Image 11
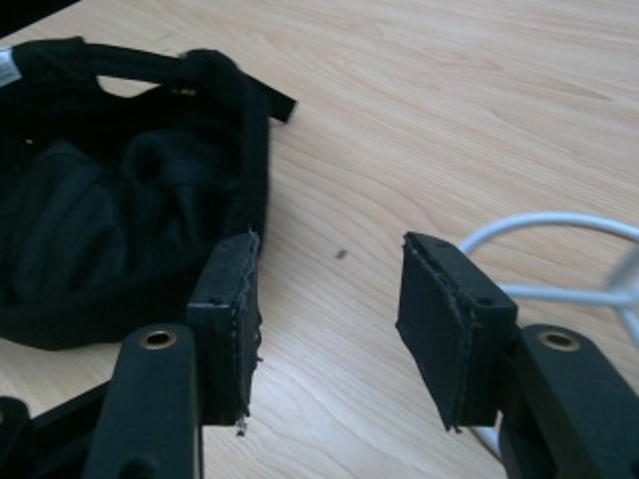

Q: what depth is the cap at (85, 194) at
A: 218 mm.
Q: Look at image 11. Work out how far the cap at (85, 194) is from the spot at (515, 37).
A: 330 mm.
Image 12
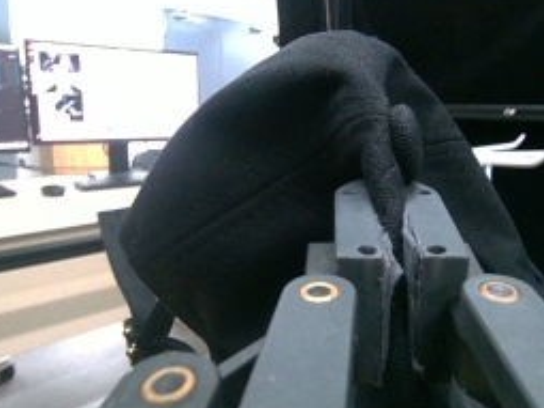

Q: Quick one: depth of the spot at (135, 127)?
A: 1873 mm.
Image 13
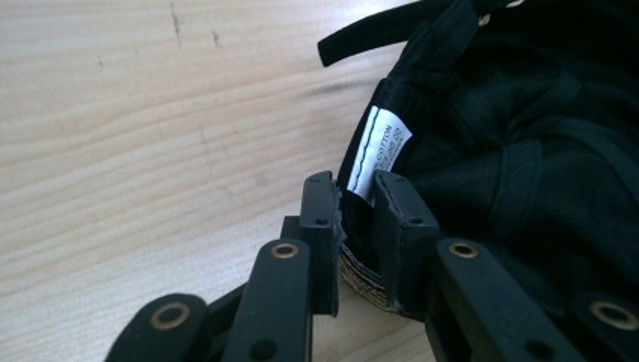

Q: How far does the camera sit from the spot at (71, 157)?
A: 149 mm.
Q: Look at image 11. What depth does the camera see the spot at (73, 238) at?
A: 207 mm.
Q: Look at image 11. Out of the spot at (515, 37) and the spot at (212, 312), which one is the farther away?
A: The spot at (515, 37).
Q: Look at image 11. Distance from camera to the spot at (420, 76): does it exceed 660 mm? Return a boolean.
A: False
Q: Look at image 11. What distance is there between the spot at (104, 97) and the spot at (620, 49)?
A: 357 mm.
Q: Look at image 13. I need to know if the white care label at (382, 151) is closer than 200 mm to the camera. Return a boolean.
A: True
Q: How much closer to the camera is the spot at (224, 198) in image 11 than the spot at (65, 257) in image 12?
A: 950 mm.
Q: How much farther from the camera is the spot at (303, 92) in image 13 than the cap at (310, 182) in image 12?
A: 48 mm.
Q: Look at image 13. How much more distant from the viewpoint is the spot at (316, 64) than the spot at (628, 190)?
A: 88 mm.
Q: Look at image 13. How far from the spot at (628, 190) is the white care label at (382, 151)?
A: 83 mm.
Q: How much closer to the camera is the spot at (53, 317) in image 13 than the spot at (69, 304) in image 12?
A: 1386 mm.
